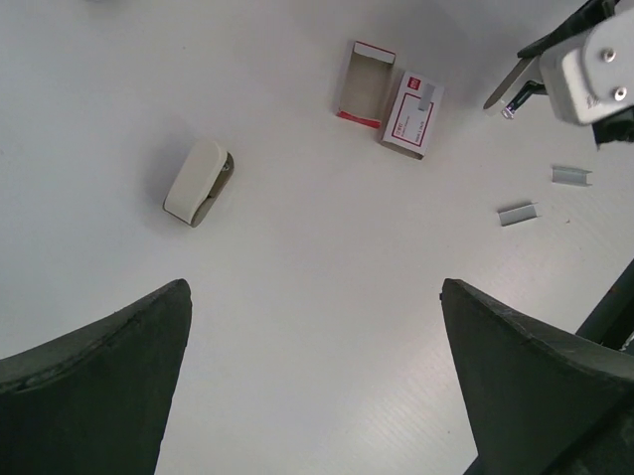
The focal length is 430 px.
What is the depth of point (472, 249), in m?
0.368
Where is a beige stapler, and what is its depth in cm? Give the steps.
Location: (198, 182)
Opposite edges: (177, 218), (221, 146)
Apparent size = sqrt((221 - 177)**2 + (218 - 146)**2) = 84 px
Actual size ~ 6.2 cm
Distance from the camera = focal length * actual size / apparent size = 430 * 6.2 / 84 = 31.7 cm
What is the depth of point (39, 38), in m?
0.338
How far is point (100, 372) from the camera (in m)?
0.087
